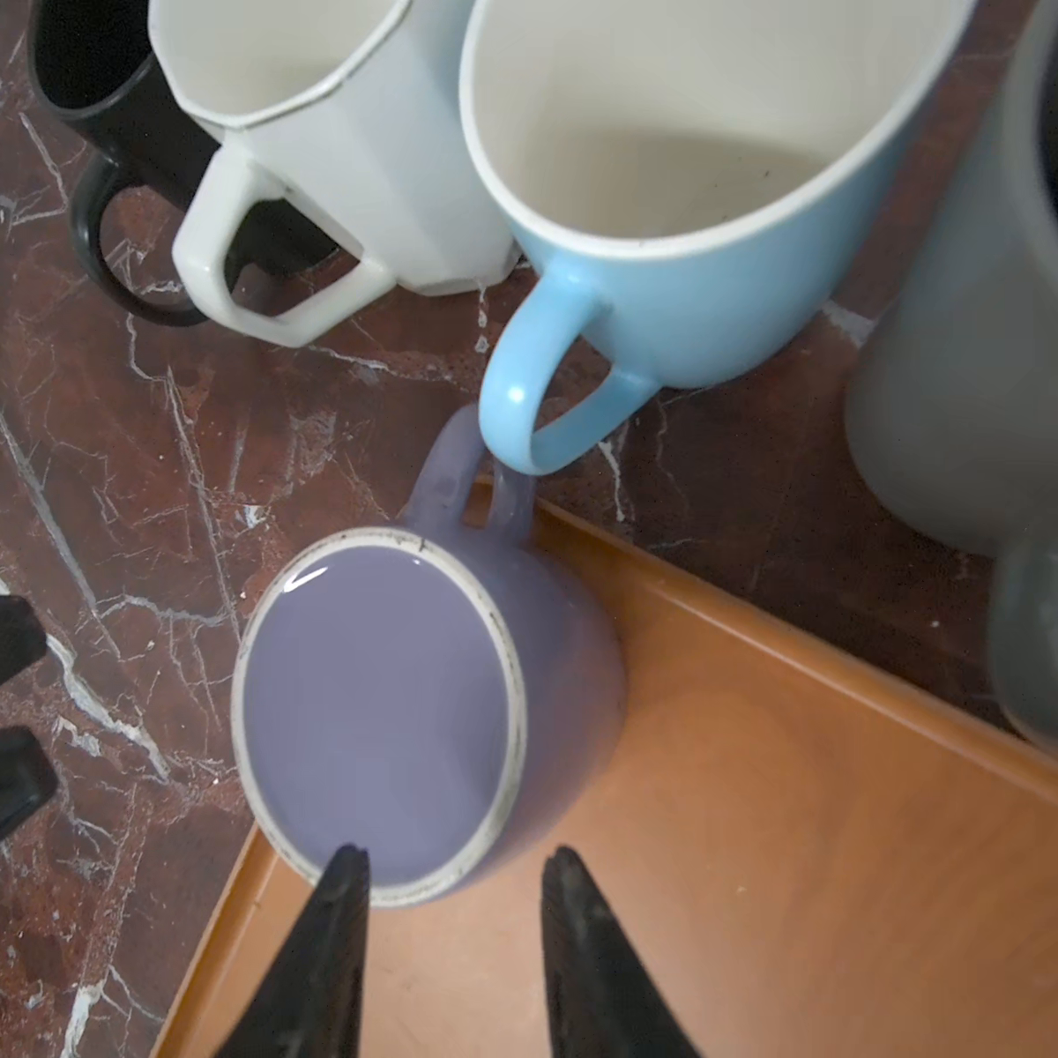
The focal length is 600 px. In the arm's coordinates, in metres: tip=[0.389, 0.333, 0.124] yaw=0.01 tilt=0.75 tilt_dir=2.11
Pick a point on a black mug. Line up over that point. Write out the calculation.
Black mug: at (130, 119)
Spot straight below the gripper: (489, 832)
Error right in the image ~ -0.111 m
Error up in the image ~ 0.182 m
Image right, in the arm's axes = (cos(yaw), sin(yaw)) = (cos(0.01), sin(0.01)) = (1.000, 0.010)
Image up, in the arm's axes = (-sin(yaw), cos(yaw)) = (-0.010, 1.000)
Move = error right * image right + error up * image up = -0.111 * (1.000, 0.010) + 0.182 * (-0.010, 1.000) = (-0.113, 0.181) m
Goal = tip + move = (0.389, 0.333) + (-0.113, 0.181) = (0.276, 0.514) m
Distance to move = sqrt((-0.113)**2 + 0.181**2) = 0.213 m
Lined up already (within 0.02 m)? 0.213 >= 0.02, so no
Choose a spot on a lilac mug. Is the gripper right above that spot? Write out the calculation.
Lilac mug: at (430, 689)
Spot straight below the gripper: (489, 832)
Error right in the image ~ -0.013 m
Error up in the image ~ 0.025 m
Image right, in the arm's axes = (cos(yaw), sin(yaw)) = (cos(0.01), sin(0.01)) = (1.000, 0.010)
Image up, in the arm's axes = (-sin(yaw), cos(yaw)) = (-0.010, 1.000)
Move = error right * image right + error up * image up = -0.013 * (1.000, 0.010) + 0.025 * (-0.010, 1.000) = (-0.013, 0.025) m
Goal = tip + move = (0.389, 0.333) + (-0.013, 0.025) = (0.376, 0.358) m
Distance to move = sqrt((-0.013)**2 + 0.025**2) = 0.028 m
Lined up (within 0.02 m)? 0.028 >= 0.02, so no
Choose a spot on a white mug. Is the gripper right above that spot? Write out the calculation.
White mug: at (319, 97)
Spot straight below the gripper: (489, 832)
Error right in the image ~ -0.026 m
Error up in the image ~ 0.139 m
Image right, in the arm's axes = (cos(yaw), sin(yaw)) = (cos(0.01), sin(0.01)) = (1.000, 0.010)
Image up, in the arm's axes = (-sin(yaw), cos(yaw)) = (-0.010, 1.000)
Move = error right * image right + error up * image up = -0.026 * (1.000, 0.010) + 0.139 * (-0.010, 1.000) = (-0.027, 0.139) m
Goal = tip + move = (0.389, 0.333) + (-0.027, 0.139) = (0.362, 0.472) m
Distance to move = sqrt((-0.027)**2 + 0.139**2) = 0.142 m
Lined up (within 0.02 m)? 0.142 >= 0.02, so no
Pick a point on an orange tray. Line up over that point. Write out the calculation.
Orange tray: at (871, 883)
Spot straight below the gripper: (489, 832)
Error right in the image ~ 0.075 m
Error up in the image ~ -0.027 m
Image right, in the arm's axes = (cos(yaw), sin(yaw)) = (cos(0.01), sin(0.01)) = (1.000, 0.010)
Image up, in the arm's axes = (-sin(yaw), cos(yaw)) = (-0.010, 1.000)
Move = error right * image right + error up * image up = 0.075 * (1.000, 0.010) + (-0.027) * (-0.010, 1.000) = (0.075, -0.026) m
Goal = tip + move = (0.389, 0.333) + (0.075, -0.026) = (0.464, 0.307) m
Distance to move = sqrt(0.075**2 + (-0.026)**2) = 0.079 m
Lined up already (within 0.02 m)? 0.079 >= 0.02, so no
